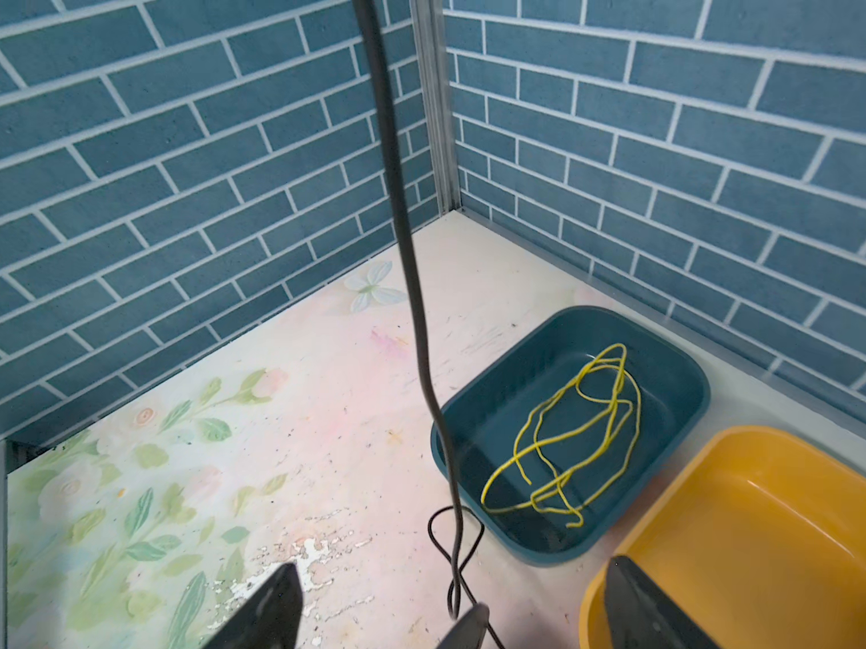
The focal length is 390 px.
<question>How far away from the viewer does the yellow tray near (781, 564) sit? Give it in centimeters. Reply in plain English.</question>
<answer>About 31.0 cm.</answer>
<question>Left or right of the gripper: the yellow tray near (781, 564)? Reply in plain English.</question>
<answer>Right for the yellow tray near (781, 564).</answer>
